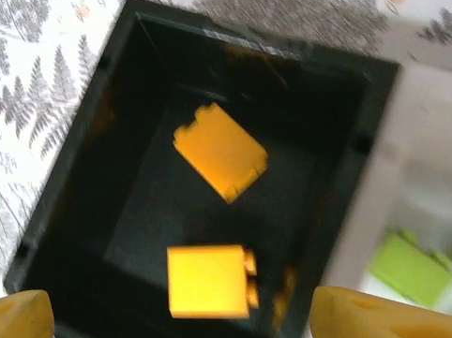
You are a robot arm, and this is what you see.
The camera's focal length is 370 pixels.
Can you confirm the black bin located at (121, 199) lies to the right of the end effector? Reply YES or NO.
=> NO
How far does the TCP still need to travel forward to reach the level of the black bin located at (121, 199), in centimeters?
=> Roughly 12.3 cm.
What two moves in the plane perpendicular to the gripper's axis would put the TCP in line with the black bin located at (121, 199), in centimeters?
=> Left by 3.4 cm, down by 4.0 cm.
